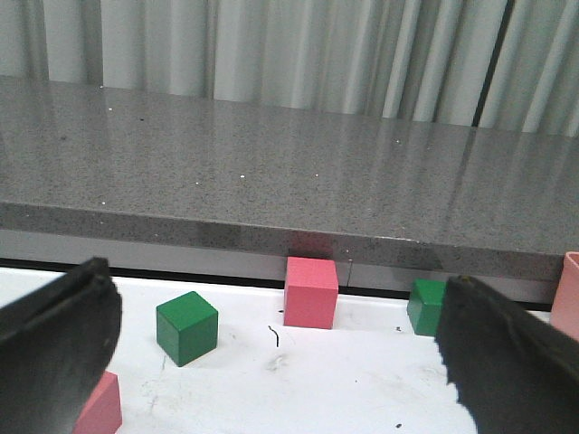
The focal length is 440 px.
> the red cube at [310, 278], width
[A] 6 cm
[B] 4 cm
A
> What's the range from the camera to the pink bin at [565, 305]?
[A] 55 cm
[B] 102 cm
A
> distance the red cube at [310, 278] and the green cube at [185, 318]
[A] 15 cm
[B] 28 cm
A
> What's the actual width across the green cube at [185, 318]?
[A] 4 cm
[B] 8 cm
B
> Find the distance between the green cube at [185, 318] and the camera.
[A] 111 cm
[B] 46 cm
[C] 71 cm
B
